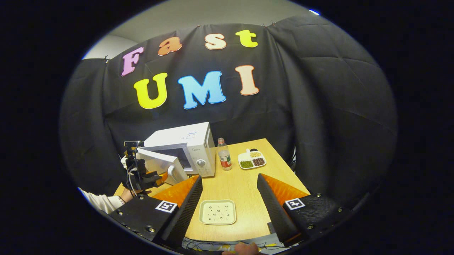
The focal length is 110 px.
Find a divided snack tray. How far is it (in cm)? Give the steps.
Pixel: (253, 158)
Edge pixels: (238, 161), (263, 155)
Size in the image = √((263 − 238)² + (161 − 155)²) = 26 px
Real size ≈ 15.4 cm
Distance = focal length × real size / size in the image = 110 × 15.4 / 26 = 65.2 cm
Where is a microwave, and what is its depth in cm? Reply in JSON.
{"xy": [185, 142], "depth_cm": 49.2}
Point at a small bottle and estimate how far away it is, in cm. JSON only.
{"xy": [222, 149], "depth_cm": 54.6}
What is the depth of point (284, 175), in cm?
47.5
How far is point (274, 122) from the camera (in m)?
0.893
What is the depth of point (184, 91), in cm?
75.8
